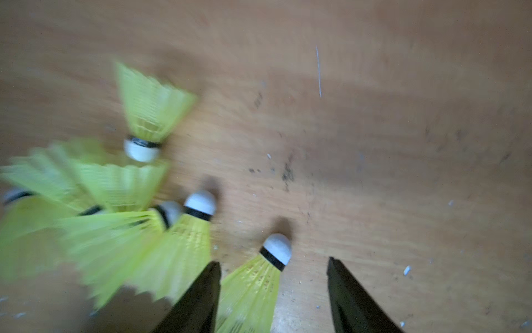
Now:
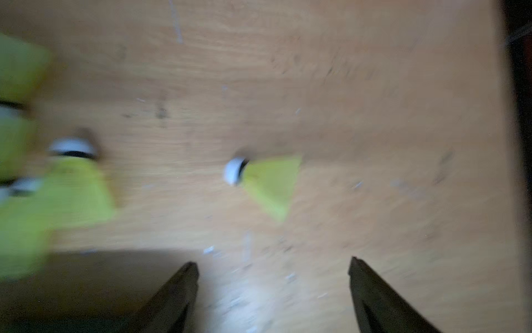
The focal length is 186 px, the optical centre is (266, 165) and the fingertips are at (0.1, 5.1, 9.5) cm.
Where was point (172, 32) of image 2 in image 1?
[313, 83]
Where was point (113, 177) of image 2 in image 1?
[226, 235]
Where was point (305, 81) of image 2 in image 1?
[466, 164]
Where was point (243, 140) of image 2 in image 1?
[374, 225]
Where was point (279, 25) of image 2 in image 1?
[442, 88]
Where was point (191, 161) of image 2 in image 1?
[309, 236]
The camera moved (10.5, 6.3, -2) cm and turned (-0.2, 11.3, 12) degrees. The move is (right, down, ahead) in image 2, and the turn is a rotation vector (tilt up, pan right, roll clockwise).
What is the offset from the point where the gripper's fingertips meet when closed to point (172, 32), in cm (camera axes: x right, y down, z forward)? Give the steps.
Match in image 1: (313, 83)
Lens distortion: small
Corrected for the turn = (313, 83) rotated by (0.2, -11.3, -12) degrees = (258, 80)
Parallax in x = 258 - 172 = 86 px
Pixels from centre = 258 - 266 = -8 px
Depth = (focal length * move right - pixels from centre * move ahead) / parallax = (186 * 10.5 - (-8) * (-2)) / 86 = (1953 - 16) / 86 = 1937 / 86 = 22.5 cm
Right of the camera ~ -11.5 cm
Down from the camera ~ -15.1 cm
Offset = (right, down, depth) - fingertips = (-11.5, -15.1, 22.5) - (0.1, 5.1, 9.5) = (-11.6, -20.2, 13.0) cm
Would closing now pinch that exact spot? no
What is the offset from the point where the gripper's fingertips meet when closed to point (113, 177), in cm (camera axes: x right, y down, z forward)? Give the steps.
Match in image 1: (226, 235)
Lens distortion: small
Corrected for the turn = (226, 235) rotated by (0.2, -11.3, -12) degrees = (203, 249)
Parallax in x = 203 - 113 = 90 px
Pixels from centre = 203 - 266 = -63 px
Depth = (focal length * move right - pixels from centre * move ahead) / parallax = (186 * 10.5 - (-63) * (-2)) / 90 = (1953 - 126) / 90 = 1827 / 90 = 20.3 cm
Right of the camera = (x - centre x) * depth / focal length = (113 - 266) * 20.3 / 186 = -16.7 cm
Down from the camera = (y - centre y) * depth / focal length = (177 - 165) * 20.3 / 186 = 1.3 cm
Offset = (right, down, depth) - fingertips = (-16.7, 1.3, 20.3) - (0.1, 5.1, 9.5) = (-16.8, -3.8, 10.8) cm
Would closing now pinch that exact spot? no
